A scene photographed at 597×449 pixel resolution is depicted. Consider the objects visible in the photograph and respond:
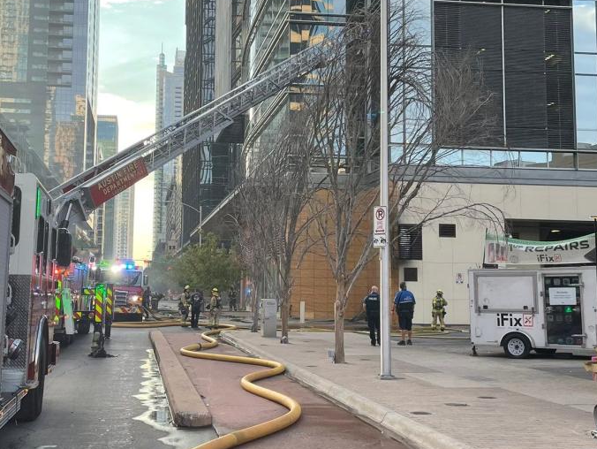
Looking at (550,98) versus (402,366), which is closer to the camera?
(402,366)

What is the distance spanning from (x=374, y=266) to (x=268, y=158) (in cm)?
1405

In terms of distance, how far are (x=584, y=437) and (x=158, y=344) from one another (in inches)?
540

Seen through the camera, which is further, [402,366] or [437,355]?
[437,355]

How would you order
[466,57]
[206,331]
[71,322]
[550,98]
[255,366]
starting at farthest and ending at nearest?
[550,98]
[206,331]
[466,57]
[71,322]
[255,366]

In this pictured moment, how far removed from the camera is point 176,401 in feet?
34.0

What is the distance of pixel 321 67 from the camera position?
19.8m

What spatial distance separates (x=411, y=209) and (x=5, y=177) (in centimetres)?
3311

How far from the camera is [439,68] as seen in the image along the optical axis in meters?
21.4

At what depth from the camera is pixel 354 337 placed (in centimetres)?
2977

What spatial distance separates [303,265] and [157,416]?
3225cm

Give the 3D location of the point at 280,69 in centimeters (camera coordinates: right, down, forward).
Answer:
(-82, -684, 3457)

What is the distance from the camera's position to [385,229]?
48.7 feet

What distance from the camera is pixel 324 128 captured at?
63.0ft

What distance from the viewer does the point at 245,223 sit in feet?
111

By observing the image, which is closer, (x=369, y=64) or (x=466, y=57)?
(x=369, y=64)

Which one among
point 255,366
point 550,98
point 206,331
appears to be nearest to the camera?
point 255,366

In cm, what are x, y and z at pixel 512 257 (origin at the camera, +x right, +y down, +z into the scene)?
(572, 88, 2171)

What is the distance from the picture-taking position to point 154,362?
1765 centimetres

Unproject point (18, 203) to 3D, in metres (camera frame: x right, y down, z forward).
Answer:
(-3.12, -0.23, 8.58)

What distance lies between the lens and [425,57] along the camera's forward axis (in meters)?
21.1

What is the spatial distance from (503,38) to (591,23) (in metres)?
4.92

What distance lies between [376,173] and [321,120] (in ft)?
30.6
